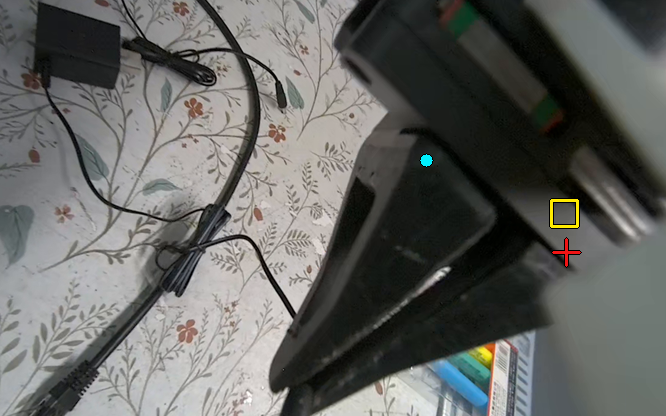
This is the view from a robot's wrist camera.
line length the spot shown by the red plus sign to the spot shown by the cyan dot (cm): 3.5
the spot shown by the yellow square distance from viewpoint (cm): 8.8
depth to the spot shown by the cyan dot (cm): 8.5
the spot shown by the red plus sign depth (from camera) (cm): 8.9
